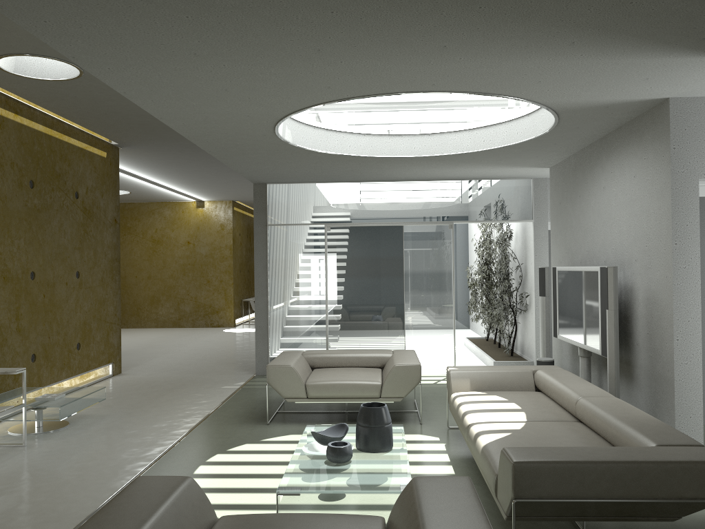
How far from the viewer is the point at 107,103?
21.7ft

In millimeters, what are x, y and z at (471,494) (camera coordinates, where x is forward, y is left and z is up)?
(2418, -470, -912)

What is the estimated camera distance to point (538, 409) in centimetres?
448

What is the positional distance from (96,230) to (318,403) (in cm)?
395

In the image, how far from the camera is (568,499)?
2.83 meters

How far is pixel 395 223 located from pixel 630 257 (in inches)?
147

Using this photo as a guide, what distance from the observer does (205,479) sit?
14.2ft

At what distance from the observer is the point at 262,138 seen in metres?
5.66

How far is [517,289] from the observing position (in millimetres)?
9097

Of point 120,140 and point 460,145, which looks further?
point 120,140

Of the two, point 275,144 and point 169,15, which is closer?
point 169,15

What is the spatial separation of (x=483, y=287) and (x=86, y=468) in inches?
290

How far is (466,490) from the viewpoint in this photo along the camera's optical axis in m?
2.46

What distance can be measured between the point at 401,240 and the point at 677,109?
4.43m

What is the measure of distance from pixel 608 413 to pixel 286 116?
10.3 feet

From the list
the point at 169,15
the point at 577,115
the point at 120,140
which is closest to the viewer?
the point at 169,15

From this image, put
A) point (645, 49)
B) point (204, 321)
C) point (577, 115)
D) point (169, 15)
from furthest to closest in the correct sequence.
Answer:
point (204, 321), point (577, 115), point (645, 49), point (169, 15)

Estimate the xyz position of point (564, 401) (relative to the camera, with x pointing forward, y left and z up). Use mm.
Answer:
(4433, -1537, -997)

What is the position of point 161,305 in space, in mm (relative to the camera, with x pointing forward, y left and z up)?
(15908, 4978, -1067)

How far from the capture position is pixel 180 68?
369 cm

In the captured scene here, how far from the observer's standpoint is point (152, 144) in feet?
28.7

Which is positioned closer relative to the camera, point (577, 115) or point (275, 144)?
point (577, 115)

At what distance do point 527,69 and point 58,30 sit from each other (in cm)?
266
